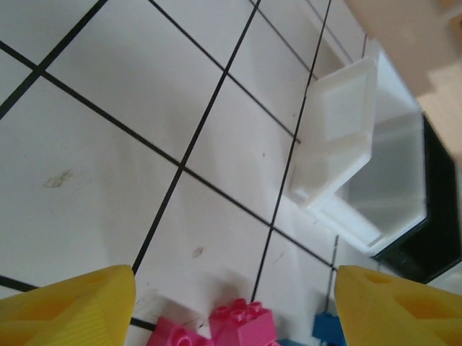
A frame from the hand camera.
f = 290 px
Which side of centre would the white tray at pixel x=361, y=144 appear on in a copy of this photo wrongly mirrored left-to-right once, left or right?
Left.
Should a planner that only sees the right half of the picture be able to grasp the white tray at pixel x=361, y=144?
Yes.
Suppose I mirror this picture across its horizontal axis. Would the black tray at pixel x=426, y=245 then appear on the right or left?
Right.
